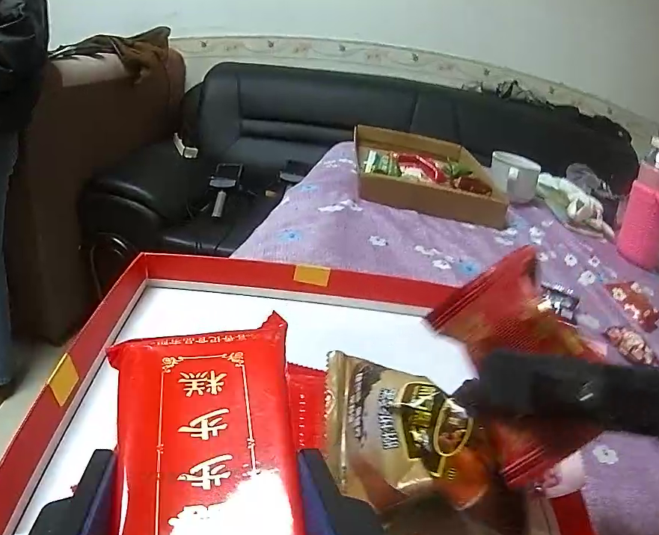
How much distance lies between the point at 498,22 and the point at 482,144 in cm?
57.1

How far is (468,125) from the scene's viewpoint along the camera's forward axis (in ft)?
5.21

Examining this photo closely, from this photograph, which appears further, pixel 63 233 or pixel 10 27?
pixel 63 233

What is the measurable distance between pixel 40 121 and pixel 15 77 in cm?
23.7

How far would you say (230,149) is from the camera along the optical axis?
5.289 feet

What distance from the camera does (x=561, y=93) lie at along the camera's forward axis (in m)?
1.67

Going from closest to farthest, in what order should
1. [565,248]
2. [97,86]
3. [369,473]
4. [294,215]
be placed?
[369,473]
[294,215]
[565,248]
[97,86]

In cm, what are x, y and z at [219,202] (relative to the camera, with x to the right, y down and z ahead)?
(-32.1, -19.7, 135.2)

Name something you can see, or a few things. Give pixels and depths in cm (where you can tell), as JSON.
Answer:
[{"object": "red-rimmed white tray", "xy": [228, 281], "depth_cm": 32.7}, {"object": "pink bottle", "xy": [651, 210]}, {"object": "white cup", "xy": [516, 176], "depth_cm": 66.4}, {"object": "purple flowered cloth", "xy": [415, 247], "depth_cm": 47.0}, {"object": "gold-brown packet", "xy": [385, 434], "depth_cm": 14.8}]

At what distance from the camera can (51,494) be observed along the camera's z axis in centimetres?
15.9

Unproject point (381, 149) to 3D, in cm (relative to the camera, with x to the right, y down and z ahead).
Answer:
(10.0, -21.3, 82.2)

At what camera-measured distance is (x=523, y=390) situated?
0.424ft

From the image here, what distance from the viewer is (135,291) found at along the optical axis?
0.983ft

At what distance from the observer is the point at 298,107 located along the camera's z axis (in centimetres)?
162.5

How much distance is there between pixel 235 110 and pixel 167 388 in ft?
5.48

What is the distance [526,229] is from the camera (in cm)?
58.3

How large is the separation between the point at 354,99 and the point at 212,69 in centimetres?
57.6

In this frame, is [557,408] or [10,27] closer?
[557,408]
